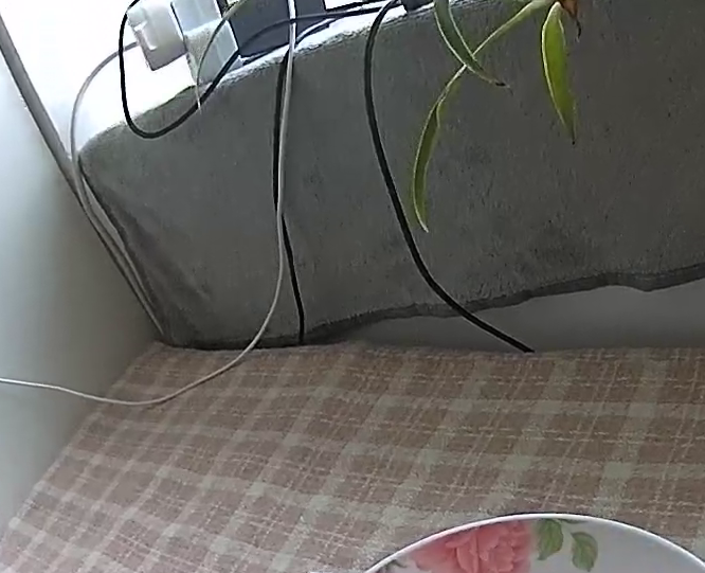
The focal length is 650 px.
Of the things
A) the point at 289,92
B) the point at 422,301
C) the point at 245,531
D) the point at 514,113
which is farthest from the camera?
the point at 422,301

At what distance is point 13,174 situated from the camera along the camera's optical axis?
1.675ft

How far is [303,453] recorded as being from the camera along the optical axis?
367 millimetres

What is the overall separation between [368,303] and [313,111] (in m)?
0.13

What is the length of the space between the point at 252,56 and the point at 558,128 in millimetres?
195

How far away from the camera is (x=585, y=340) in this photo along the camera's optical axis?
0.34 m

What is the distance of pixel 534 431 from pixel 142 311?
428 mm

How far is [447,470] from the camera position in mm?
306

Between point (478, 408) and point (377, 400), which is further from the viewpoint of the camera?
point (377, 400)

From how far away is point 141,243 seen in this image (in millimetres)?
544

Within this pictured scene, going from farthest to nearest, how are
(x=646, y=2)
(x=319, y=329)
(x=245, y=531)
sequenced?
(x=319, y=329)
(x=245, y=531)
(x=646, y=2)

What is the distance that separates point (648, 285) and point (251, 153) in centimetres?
25.1

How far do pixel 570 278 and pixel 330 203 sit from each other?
15.0 centimetres

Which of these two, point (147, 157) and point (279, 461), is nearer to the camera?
point (279, 461)

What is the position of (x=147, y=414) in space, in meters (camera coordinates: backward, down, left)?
(-0.501, 0.094, 0.167)

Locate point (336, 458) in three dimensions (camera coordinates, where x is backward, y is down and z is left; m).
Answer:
(-0.351, 0.093, 0.010)

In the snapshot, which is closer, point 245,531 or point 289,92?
point 245,531

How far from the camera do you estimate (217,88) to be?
397 mm

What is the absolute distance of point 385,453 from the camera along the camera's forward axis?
1.103ft

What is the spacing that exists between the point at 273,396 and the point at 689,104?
0.31m

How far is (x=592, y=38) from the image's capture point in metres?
0.26

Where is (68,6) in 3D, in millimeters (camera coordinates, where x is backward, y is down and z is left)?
(-529, -266, 275)

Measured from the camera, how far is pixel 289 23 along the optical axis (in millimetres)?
360
